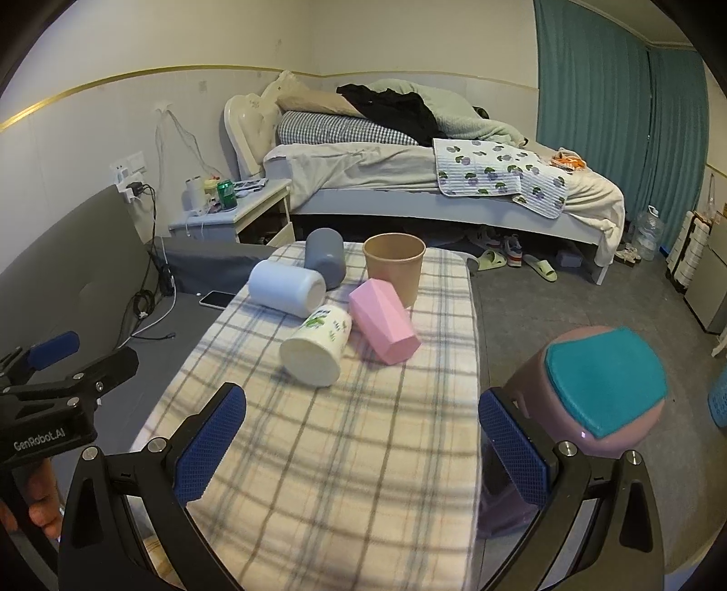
The distance between the lens and point (376, 321) is 0.328 metres.
Measured from the camera, the tan cup @ (394, 266) is 0.368 metres away.
The distance of the pink stool @ (530, 384) from the plain white cup @ (287, 287) is about 0.412 metres.
In this image, the depth of the faceted pink cup @ (384, 320) is roughly 0.324 metres.
The straight-line distance between the faceted pink cup @ (384, 320) and the grey cup @ (324, 256) is 0.166 metres.
Judging by eye, the grey cup @ (324, 256) is 0.431 metres from the camera.
In this image, the depth of the plain white cup @ (287, 287) is roughly 0.379 metres.
The camera is separated from point (317, 389) by 0.316 metres.
